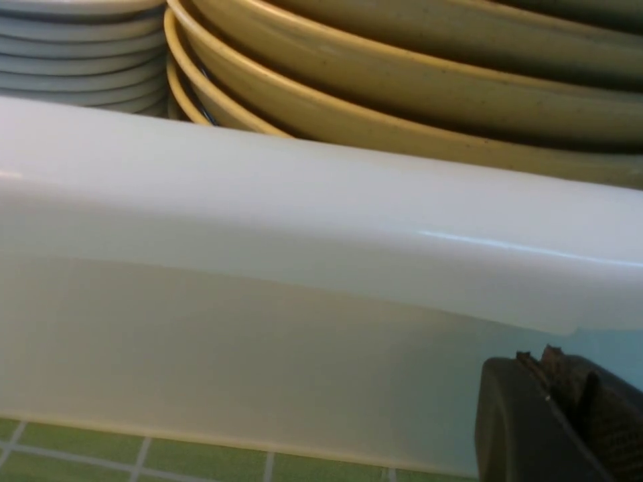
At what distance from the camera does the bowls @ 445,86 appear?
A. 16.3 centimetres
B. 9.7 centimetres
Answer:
A.
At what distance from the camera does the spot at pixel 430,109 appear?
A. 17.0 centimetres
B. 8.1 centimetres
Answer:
A.
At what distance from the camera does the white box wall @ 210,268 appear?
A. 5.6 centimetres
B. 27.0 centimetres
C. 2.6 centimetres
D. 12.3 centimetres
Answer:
D.
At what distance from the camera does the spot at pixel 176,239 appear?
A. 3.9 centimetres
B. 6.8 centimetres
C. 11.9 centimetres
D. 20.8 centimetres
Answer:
C.
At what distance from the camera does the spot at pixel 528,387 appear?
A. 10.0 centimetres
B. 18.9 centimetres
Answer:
A.
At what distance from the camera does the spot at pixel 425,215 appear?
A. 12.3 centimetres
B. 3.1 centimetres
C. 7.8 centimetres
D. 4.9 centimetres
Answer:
A.
